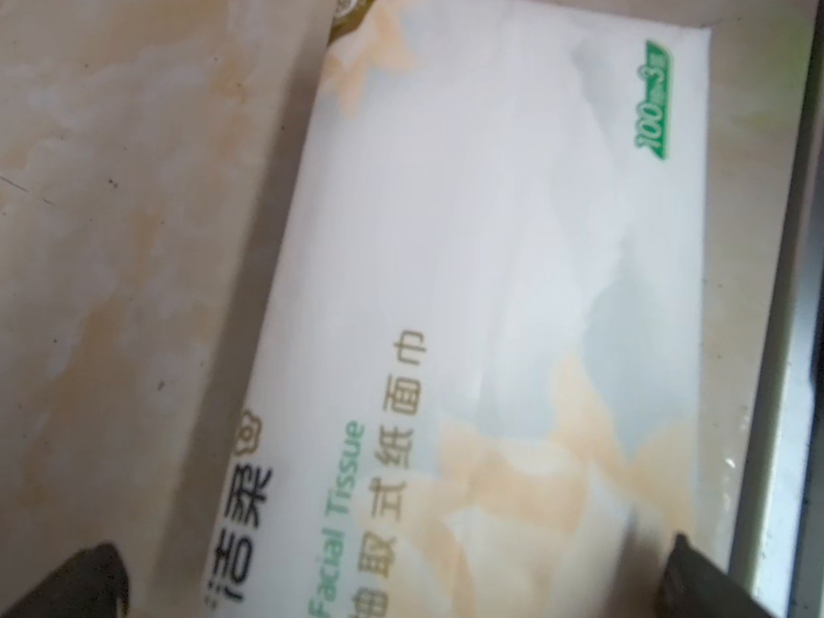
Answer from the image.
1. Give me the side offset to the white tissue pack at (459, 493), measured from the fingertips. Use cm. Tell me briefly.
1.3 centimeters right, roughly.
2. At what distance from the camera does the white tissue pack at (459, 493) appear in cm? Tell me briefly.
9.7 centimeters.
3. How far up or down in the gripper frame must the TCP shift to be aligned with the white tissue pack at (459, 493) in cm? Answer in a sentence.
It's 1.1 centimeters up.
